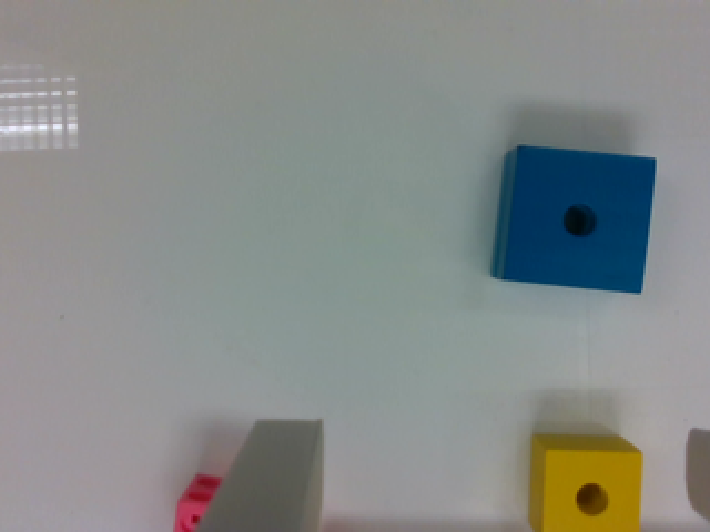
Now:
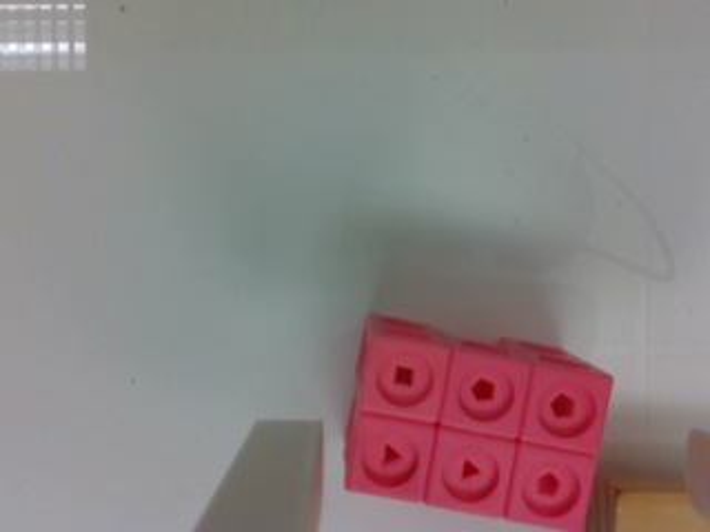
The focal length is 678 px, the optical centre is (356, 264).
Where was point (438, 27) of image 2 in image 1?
[227, 324]
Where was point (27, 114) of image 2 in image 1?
[12, 376]
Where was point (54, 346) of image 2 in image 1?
[28, 497]
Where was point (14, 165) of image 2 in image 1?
[5, 402]
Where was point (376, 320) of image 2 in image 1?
[193, 483]
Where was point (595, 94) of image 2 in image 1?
[311, 356]
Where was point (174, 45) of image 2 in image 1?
[88, 338]
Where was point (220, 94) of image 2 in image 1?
[113, 362]
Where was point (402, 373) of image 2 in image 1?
[194, 519]
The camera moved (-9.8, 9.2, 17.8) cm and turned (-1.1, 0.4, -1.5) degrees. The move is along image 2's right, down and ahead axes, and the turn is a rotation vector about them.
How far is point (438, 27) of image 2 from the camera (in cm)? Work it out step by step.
Match in image 1: (227, 324)
Lens distortion: small
Corrected for the turn = (227, 324) rotated by (1.1, -0.4, 1.5) degrees = (221, 308)
Shift in y = 308 - 27 = 281 px
Pixels from centre = 308 - 264 = 44 px
Depth = (focal length * move down - pixels from centre * move ahead) / shift = (678 * 9.2 - 44 * 17.8) / 281 = (6237.6 - 783.2) / 281 = 5454.4 / 281 = 19.4 cm
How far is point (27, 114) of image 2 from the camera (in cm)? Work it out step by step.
Match in image 1: (12, 376)
Lens distortion: small
Corrected for the turn = (12, 376) rotated by (1.1, -0.4, 1.5) degrees = (4, 354)
Shift in y = 354 - 114 = 240 px
Pixels from centre = 354 - 264 = 90 px
Depth = (focal length * move down - pixels from centre * move ahead) / shift = (678 * 9.2 - 90 * 17.8) / 240 = (6237.6 - 1602) / 240 = 4635.6 / 240 = 19.3 cm
